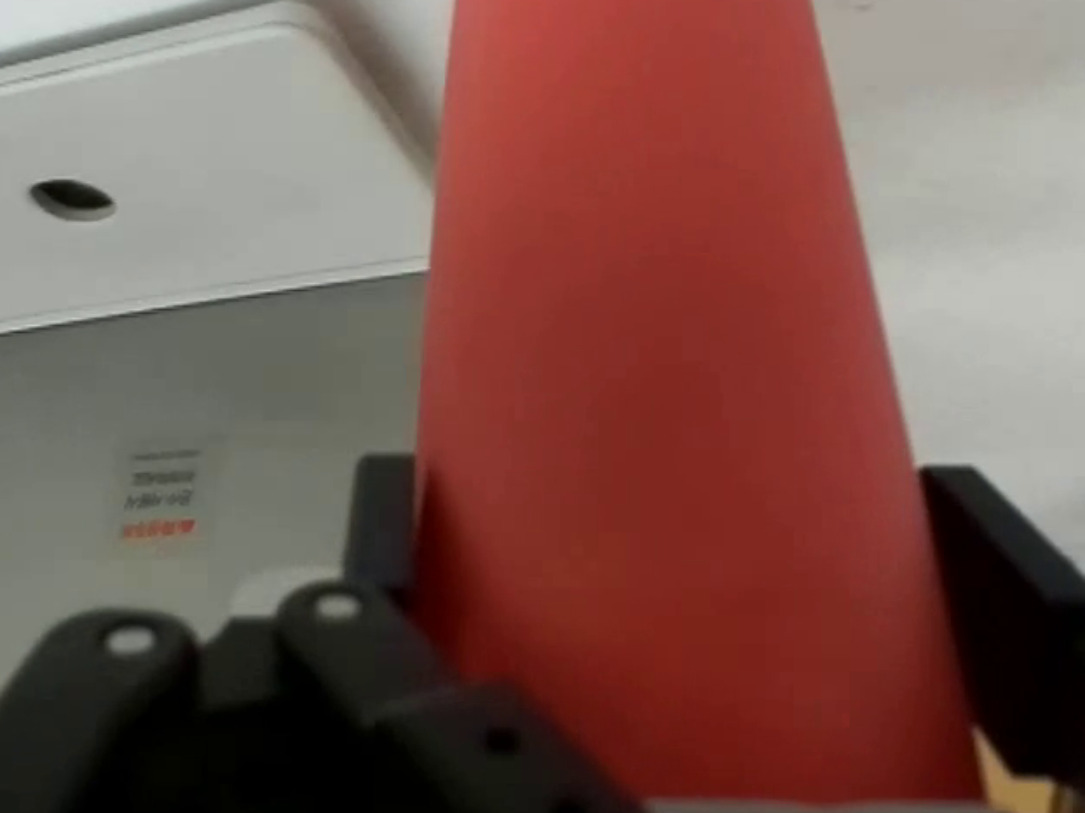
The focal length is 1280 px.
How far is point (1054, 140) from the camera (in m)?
0.305
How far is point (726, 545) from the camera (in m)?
0.137
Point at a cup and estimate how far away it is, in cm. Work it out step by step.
Position in the image: (649, 276)
Opposite edges: (420, 419), (880, 318)
Apparent size = sqrt((880 - 420)^2 + (419 - 318)^2) = 471 px
Real size ≈ 6.1 cm
Depth = focal length * real size / apparent size = 1280 * 6.1 / 471 = 16.6 cm
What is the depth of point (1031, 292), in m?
0.372
